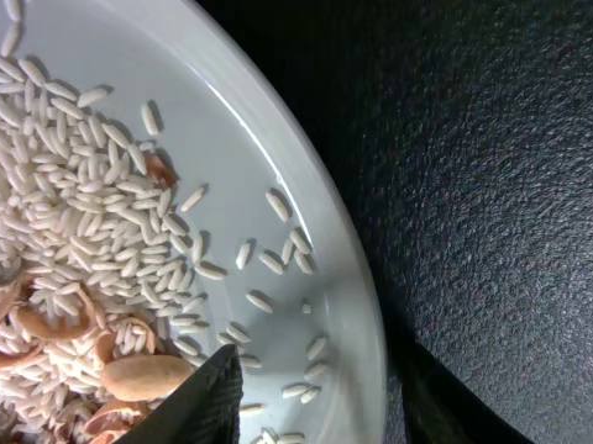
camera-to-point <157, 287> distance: 0.095 meters.
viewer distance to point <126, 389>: 0.095 meters.
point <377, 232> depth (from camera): 0.086 meters.
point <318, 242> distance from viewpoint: 0.086 meters.
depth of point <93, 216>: 0.093 meters.
